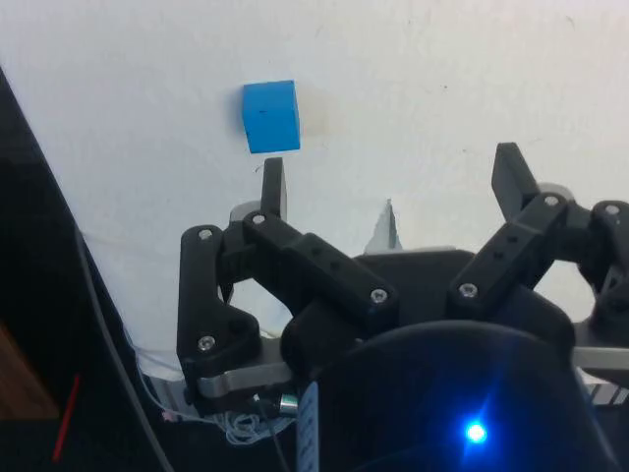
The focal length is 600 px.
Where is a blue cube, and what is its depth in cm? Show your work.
Pixel: (269, 103)
Edge pixels: (267, 83), (273, 151)
Size in the image = sqrt((273 - 267)^2 + (151 - 83)^2) = 68 px
Actual size: about 6.5 cm
Depth = focal length * actual size / size in the image = 600 * 6.5 / 68 = 57.4 cm
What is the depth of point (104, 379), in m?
1.852
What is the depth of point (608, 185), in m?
0.690
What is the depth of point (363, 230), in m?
0.738
